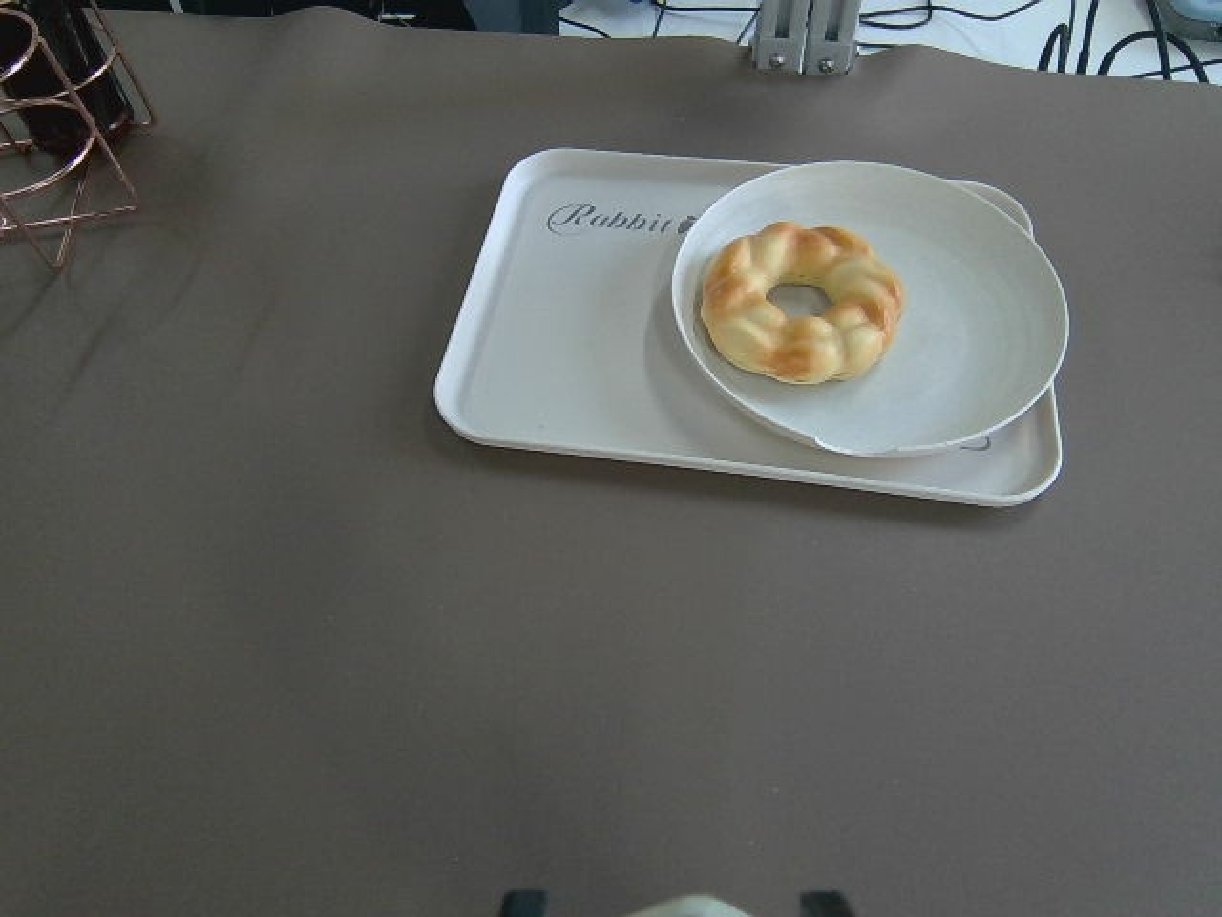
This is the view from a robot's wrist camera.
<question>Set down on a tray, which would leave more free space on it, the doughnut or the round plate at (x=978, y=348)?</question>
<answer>The doughnut</answer>
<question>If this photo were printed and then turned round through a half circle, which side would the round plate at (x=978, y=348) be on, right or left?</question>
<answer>Left</answer>
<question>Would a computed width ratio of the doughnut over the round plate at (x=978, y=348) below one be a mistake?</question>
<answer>No</answer>
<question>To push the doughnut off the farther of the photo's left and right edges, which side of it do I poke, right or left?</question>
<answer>Right</answer>
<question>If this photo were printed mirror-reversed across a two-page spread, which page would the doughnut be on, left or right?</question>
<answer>Left</answer>
